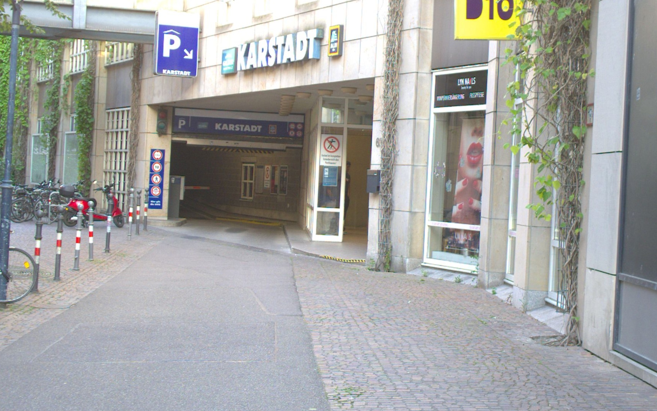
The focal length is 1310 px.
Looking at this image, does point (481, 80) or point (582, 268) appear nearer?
point (582, 268)

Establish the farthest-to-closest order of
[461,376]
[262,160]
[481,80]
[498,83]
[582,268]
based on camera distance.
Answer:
1. [262,160]
2. [481,80]
3. [498,83]
4. [582,268]
5. [461,376]

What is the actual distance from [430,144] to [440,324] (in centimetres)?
755

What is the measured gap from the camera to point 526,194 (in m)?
18.1

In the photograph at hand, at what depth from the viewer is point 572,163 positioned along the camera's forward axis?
40.9 ft

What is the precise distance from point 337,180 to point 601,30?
52.3 ft

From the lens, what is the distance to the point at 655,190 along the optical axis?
10.1m

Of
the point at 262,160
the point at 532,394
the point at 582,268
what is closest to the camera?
the point at 532,394

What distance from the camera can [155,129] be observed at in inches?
1396

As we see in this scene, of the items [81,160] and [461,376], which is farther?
[81,160]

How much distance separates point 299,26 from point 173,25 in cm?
549

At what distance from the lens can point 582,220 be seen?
1247 centimetres

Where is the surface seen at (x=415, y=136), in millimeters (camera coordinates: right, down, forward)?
(1411, -1120, 21346)

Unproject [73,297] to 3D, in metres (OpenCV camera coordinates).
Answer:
(-3.30, 1.19, 16.96)

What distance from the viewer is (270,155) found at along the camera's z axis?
41.4m

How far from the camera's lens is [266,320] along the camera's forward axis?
14.0 metres

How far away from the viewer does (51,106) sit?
49.9 m

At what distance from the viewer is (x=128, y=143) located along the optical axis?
39114 millimetres

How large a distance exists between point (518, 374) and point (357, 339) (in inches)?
94.2

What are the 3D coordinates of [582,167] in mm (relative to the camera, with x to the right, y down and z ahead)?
(2404, -354, 12395)

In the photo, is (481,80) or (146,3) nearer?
(481,80)

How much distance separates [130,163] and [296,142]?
583cm

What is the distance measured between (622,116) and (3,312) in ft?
23.9
